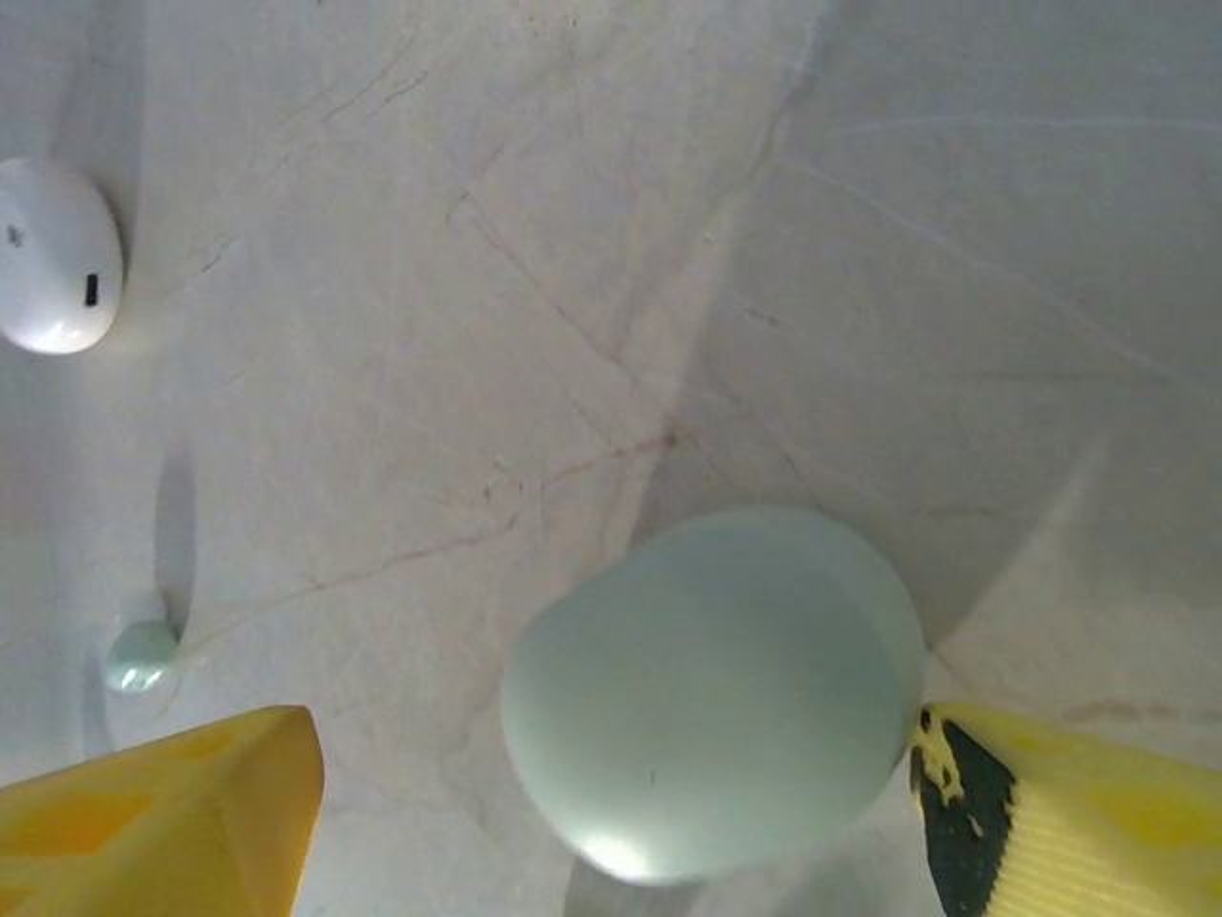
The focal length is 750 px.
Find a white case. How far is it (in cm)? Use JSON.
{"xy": [58, 255], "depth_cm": 18.1}
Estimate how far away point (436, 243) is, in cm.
13.8
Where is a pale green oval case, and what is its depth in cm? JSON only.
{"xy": [711, 688], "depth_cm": 8.8}
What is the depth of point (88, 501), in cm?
22.5
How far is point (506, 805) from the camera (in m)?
0.146
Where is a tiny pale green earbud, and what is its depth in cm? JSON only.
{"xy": [144, 656], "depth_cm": 19.9}
